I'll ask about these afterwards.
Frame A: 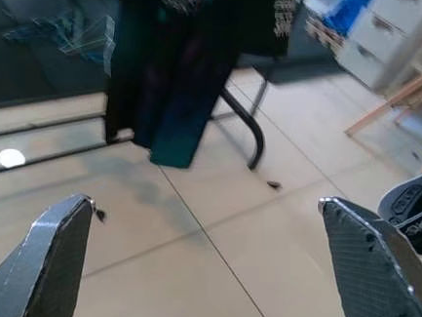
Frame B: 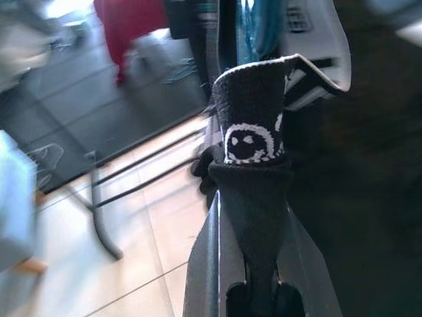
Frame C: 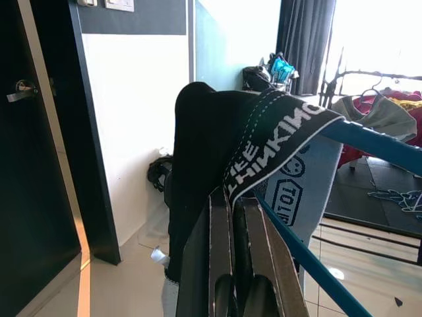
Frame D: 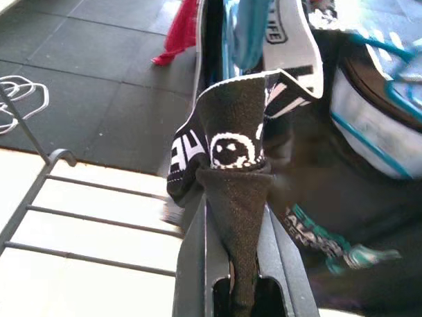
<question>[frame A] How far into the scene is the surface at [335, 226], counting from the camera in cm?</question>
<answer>~10.6 centimetres</answer>
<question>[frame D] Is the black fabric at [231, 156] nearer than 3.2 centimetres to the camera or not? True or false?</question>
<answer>false</answer>
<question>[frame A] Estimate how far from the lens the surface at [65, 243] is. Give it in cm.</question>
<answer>~8.3 centimetres</answer>
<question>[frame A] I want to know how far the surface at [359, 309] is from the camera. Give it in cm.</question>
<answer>~9.0 centimetres</answer>
